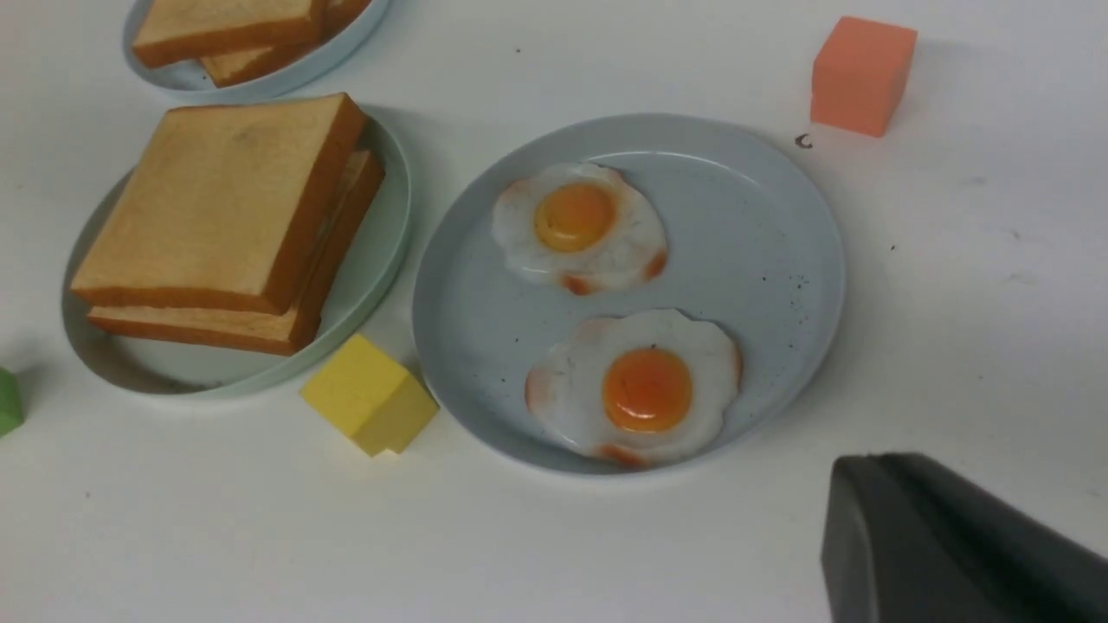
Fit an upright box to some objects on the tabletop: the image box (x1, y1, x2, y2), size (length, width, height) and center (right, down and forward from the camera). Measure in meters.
1. yellow block: [300, 334, 439, 456]; [0.036, 0.034, 0.036]; [-0.075, 0.040, 0.332] m
2. orange block: [810, 16, 918, 137]; [0.038, 0.035, 0.037]; [0.143, -0.105, 0.365] m
3. gray plate: [413, 114, 845, 475]; [0.184, 0.171, 0.016]; [0.029, -0.015, 0.351] m

